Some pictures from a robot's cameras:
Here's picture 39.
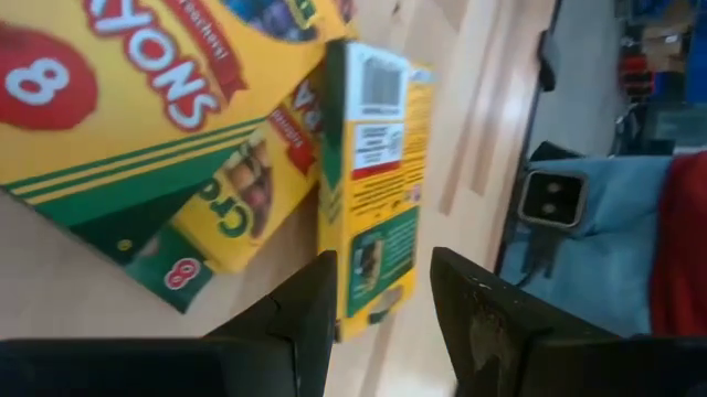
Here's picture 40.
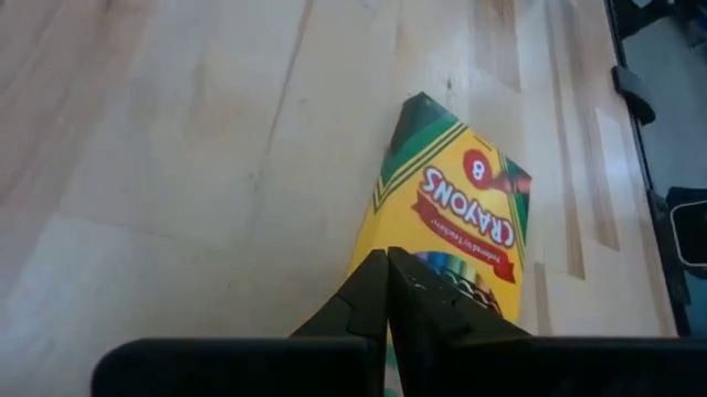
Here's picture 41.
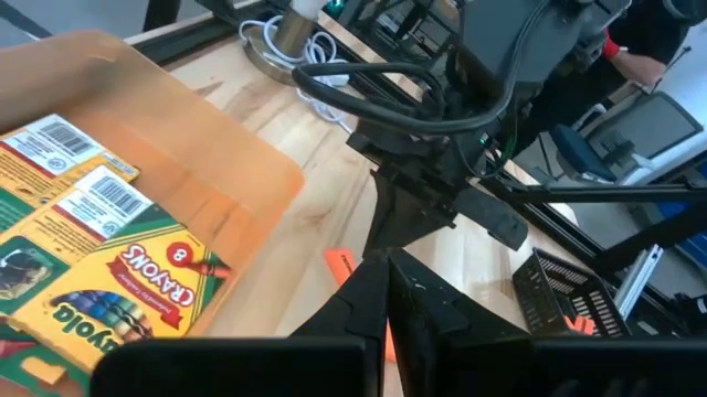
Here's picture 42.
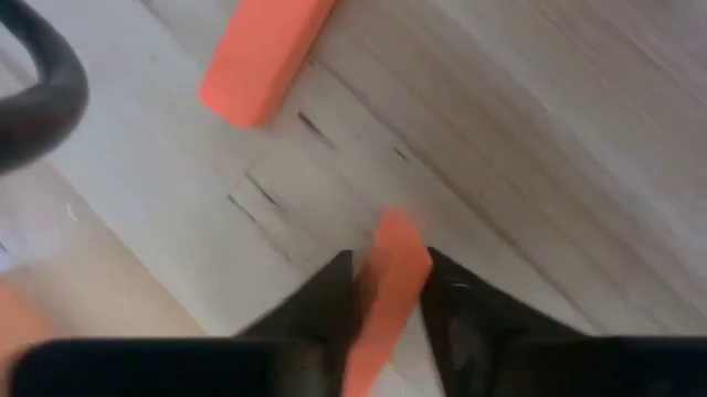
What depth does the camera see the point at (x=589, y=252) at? roughly 8.6 centimetres
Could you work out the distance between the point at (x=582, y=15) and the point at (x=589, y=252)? roughly 5.5 centimetres
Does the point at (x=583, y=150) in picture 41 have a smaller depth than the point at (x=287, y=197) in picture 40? no
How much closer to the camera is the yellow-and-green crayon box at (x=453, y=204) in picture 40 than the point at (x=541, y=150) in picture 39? 20.0 centimetres
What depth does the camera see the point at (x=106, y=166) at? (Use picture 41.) roughly 24.2 centimetres
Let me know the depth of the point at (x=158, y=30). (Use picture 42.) roughly 10.3 centimetres
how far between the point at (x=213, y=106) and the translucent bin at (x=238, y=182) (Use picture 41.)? roughly 6.6 centimetres
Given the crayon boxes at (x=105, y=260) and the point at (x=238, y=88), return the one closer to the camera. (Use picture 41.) the crayon boxes at (x=105, y=260)
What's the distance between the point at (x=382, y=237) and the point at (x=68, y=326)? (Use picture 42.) roughly 11.6 centimetres
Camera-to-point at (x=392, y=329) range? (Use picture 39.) roughly 19.9 centimetres
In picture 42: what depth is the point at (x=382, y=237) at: roughly 9.6 centimetres
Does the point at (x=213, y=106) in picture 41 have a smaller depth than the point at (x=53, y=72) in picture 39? no
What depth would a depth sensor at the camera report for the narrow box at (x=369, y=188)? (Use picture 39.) roughly 14.2 centimetres
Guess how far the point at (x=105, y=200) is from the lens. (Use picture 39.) roughly 8.8 centimetres
